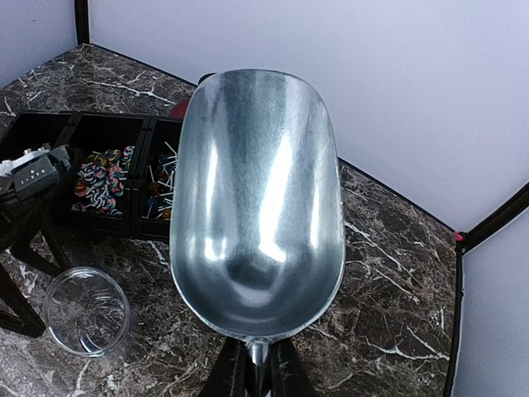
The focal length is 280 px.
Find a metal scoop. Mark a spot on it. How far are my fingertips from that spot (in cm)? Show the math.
Where the fingertips would meet: pixel (257, 342), depth ≈ 9.4 cm
Metal scoop: pixel (258, 254), depth ≈ 10.7 cm
Forward = object depth − fingertip depth = 10.7 − 9.4 = 1.3 cm
Right of the fingertips ≈ 0.0 cm
Down from the fingertips ≈ -3.1 cm
Straight-line distance = √(forward² + right² + down²) = √(1.3² + 0.0² + (-3.1)²) = 3.4 cm
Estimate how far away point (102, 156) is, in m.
0.400
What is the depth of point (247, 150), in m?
0.110
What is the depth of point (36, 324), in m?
0.147
